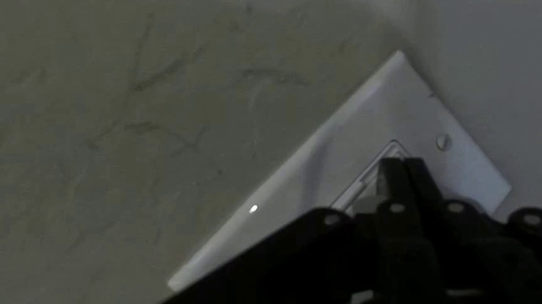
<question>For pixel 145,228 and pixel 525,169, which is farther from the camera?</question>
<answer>Pixel 525,169.</answer>
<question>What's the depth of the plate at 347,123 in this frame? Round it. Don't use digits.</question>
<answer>Eighteen centimetres.</answer>
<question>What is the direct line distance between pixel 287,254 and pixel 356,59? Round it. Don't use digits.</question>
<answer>Ten centimetres.</answer>
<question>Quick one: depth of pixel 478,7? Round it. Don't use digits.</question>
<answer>Nineteen centimetres.</answer>
